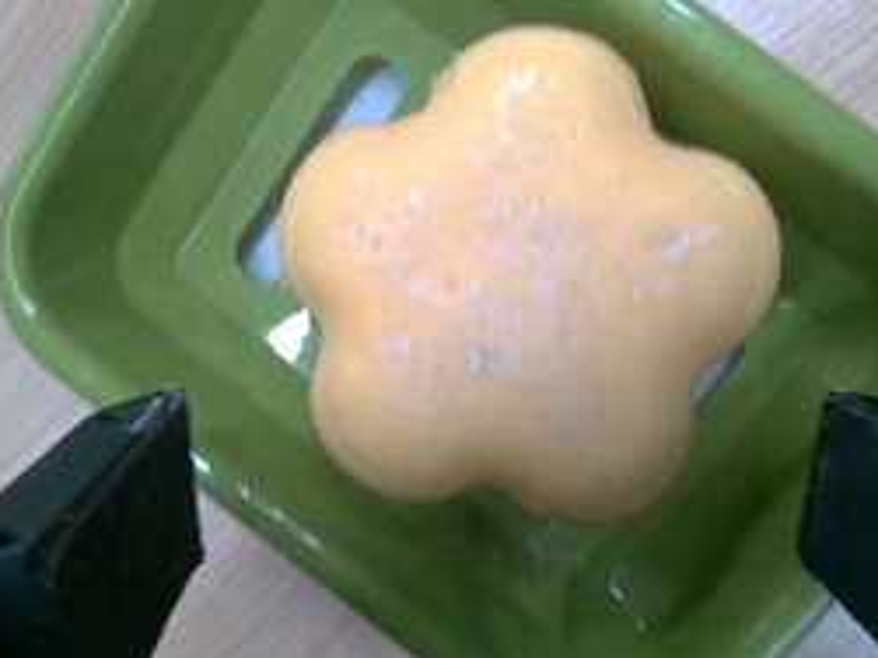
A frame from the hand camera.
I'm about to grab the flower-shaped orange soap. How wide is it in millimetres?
52mm
